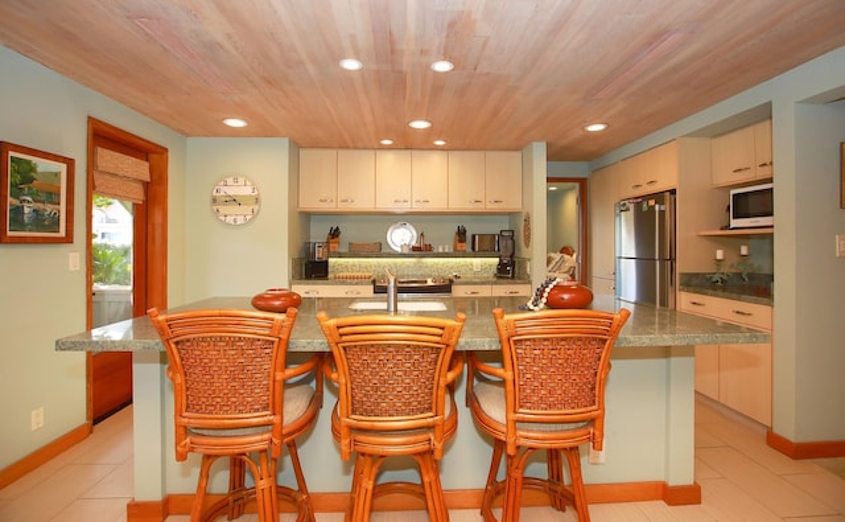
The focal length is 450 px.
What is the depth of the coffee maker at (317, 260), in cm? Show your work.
Opposite edges: (315, 241), (315, 279)
Actual size ~ 39.2 cm
Apparent size = 279 - 241 = 38 px
Depth = focal length * actual size / apparent size = 450 * 39.2 / 38 = 464.2 cm
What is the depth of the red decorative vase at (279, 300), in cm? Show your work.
Opposite edges: (251, 300), (301, 300)
Actual size ~ 21.9 cm
Apparent size = 301 - 251 = 50 px
Depth = focal length * actual size / apparent size = 450 * 21.9 / 50 = 197.1 cm
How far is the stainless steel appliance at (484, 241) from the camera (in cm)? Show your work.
Opposite edges: (471, 243), (498, 243)
Actual size ~ 30.0 cm
Apparent size = 498 - 471 = 27 px
Depth = focal length * actual size / apparent size = 450 * 30.0 / 27 = 500.0 cm
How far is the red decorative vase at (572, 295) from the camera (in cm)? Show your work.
Opposite edges: (547, 295), (593, 295)
Actual size ~ 19.9 cm
Apparent size = 593 - 547 = 46 px
Depth = focal length * actual size / apparent size = 450 * 19.9 / 46 = 194.7 cm
